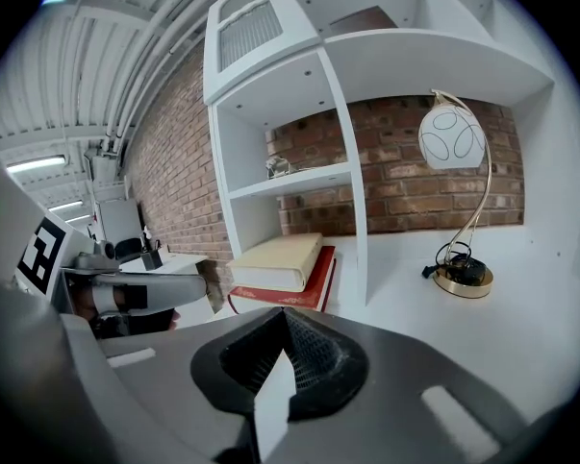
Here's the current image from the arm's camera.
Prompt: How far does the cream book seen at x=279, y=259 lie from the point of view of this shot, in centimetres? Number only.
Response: 25.8

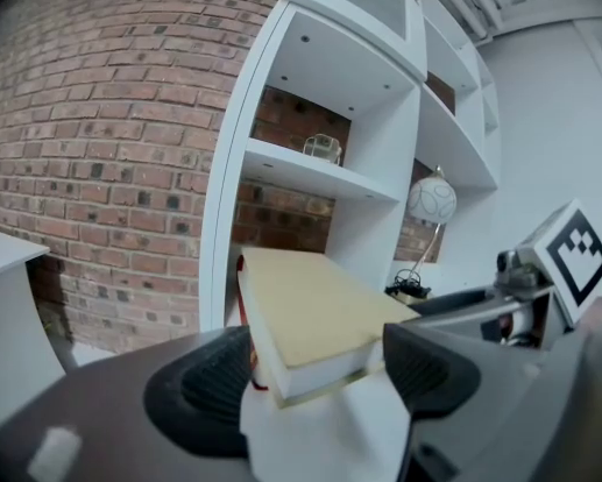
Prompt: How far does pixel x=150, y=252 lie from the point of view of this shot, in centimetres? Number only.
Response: 41.2

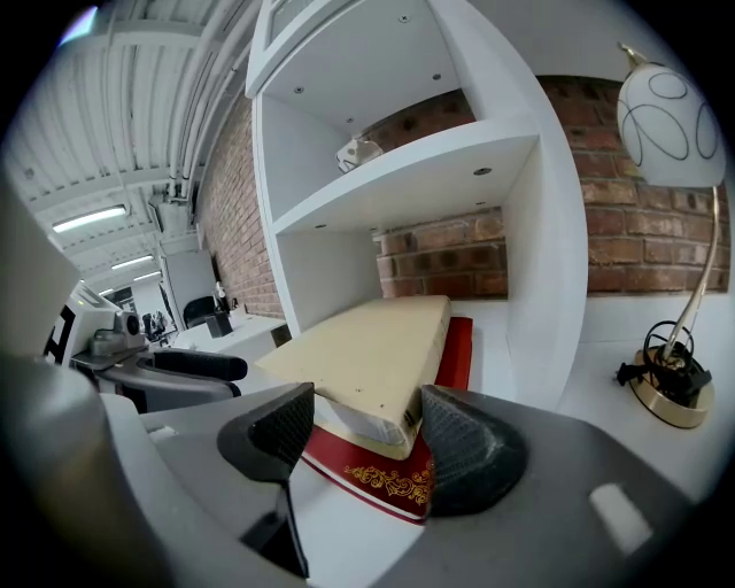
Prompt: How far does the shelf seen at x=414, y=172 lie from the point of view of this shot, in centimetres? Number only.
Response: 10.5

